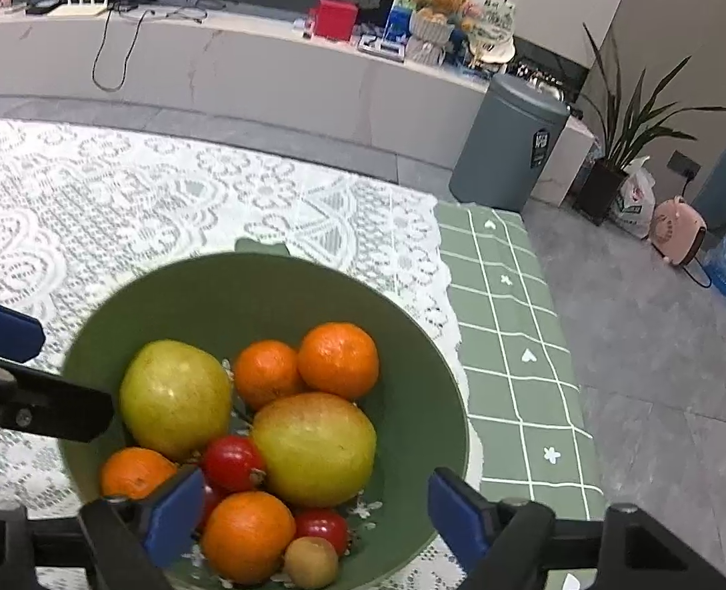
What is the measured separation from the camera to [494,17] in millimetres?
1483

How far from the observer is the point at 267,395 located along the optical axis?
0.920ft

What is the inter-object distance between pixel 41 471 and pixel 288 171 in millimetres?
399

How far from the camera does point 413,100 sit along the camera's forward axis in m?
1.503

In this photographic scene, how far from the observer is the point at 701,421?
1.102 meters

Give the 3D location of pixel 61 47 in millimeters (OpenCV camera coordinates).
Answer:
(-985, -884, 1321)

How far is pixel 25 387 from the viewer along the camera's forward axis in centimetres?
10.9

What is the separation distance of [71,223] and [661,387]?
1.344 meters

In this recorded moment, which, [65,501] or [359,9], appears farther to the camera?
[359,9]

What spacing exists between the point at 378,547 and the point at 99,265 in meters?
0.298

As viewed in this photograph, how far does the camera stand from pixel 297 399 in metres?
0.257

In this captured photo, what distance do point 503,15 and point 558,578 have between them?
5.631ft

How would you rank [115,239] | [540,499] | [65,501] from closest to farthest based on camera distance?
[65,501], [540,499], [115,239]

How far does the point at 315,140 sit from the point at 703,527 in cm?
154.4

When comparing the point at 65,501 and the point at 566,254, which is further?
the point at 566,254

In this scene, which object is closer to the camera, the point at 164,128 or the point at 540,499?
the point at 540,499

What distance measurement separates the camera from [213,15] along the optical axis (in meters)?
1.454

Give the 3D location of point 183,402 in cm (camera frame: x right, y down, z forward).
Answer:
(-8.7, 5.1, 22.9)

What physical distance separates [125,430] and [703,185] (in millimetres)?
2404

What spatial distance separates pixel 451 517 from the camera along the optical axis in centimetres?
11.0

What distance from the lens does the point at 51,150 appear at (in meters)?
0.471

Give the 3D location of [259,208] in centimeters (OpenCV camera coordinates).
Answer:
(-9.8, -8.5, 47.1)

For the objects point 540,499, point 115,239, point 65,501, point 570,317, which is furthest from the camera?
point 570,317
